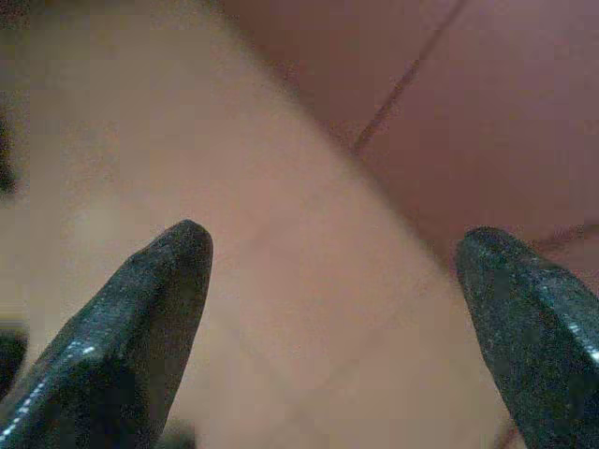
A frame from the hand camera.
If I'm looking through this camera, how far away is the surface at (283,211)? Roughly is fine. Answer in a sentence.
The scene depth at the surface at (283,211) is 83 cm.

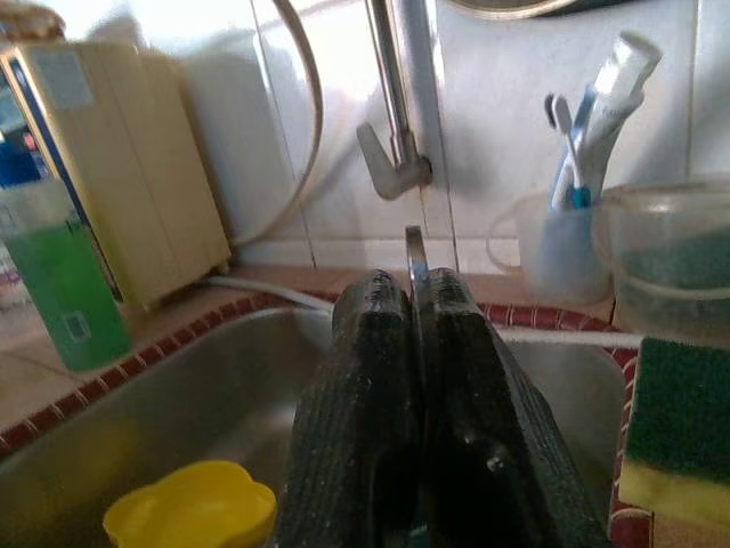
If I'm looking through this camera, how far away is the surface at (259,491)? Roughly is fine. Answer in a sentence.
The scene depth at the surface at (259,491) is 38 cm.

